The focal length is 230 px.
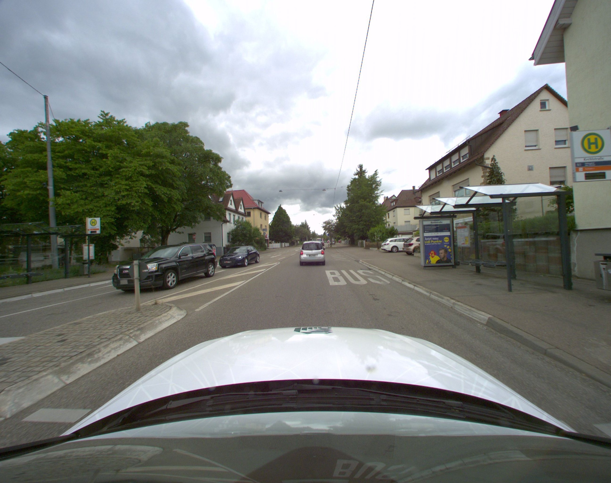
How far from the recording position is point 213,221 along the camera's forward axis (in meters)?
33.5

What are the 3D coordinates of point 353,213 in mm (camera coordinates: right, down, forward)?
(8118, -4891, 42543)

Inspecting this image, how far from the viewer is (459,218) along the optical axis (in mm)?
19402

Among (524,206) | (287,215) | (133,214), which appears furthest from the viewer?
(287,215)

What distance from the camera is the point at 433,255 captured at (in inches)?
394

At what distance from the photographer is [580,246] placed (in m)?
6.50

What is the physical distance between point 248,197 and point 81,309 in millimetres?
49435

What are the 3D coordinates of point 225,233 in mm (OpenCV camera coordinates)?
(-12806, -966, 34595)

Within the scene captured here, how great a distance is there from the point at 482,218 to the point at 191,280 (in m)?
17.7

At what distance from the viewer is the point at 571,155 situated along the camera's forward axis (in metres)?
4.63

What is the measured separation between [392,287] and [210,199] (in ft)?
97.6

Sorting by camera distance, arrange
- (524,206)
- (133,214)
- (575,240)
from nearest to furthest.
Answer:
(575,240), (524,206), (133,214)

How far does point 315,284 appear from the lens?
8018 millimetres

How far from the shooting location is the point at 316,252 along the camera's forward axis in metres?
13.9

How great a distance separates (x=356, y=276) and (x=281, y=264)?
23.6ft

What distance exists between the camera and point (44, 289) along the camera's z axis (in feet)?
30.2

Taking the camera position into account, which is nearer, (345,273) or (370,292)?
(370,292)

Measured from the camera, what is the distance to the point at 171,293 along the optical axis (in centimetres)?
750

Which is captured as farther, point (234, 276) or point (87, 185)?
point (87, 185)

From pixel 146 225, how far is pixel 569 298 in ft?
77.6

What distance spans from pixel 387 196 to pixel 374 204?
31.9 metres

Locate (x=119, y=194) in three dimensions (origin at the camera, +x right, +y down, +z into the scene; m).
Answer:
(-15.01, -3.56, 18.01)

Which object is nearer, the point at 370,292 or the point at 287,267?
the point at 370,292
